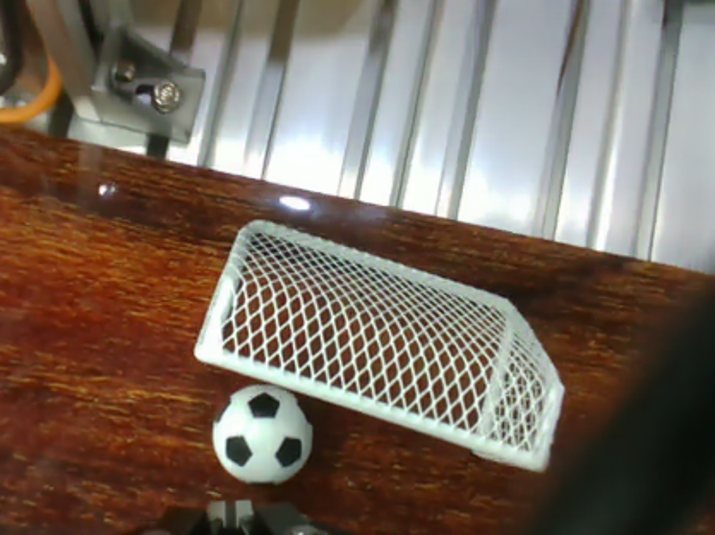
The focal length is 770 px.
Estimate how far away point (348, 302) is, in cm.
29.7
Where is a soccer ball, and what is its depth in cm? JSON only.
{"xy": [263, 431], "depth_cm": 26.1}
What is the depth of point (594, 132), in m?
0.320
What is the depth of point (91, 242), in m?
0.301
